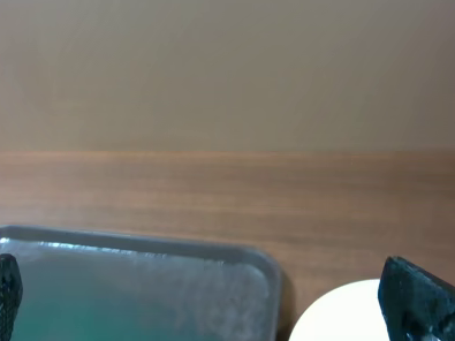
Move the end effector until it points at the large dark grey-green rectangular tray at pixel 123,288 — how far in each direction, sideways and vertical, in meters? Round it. 0.08 m to the left, then 0.24 m down
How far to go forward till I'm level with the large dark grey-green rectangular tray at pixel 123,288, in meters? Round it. roughly 0.22 m
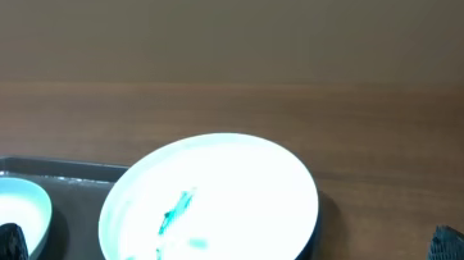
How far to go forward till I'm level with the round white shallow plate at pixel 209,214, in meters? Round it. roughly 0.21 m
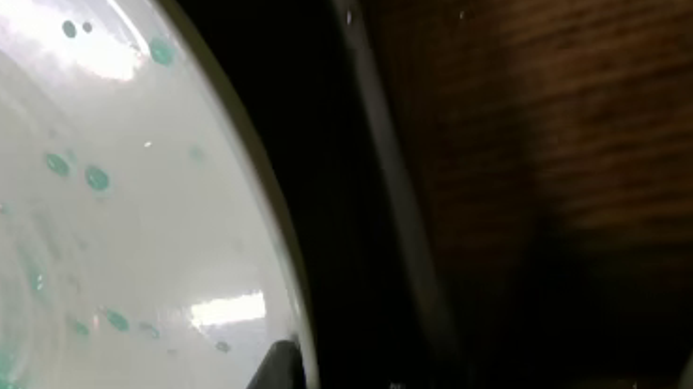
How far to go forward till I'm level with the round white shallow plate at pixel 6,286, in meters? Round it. roughly 0.02 m
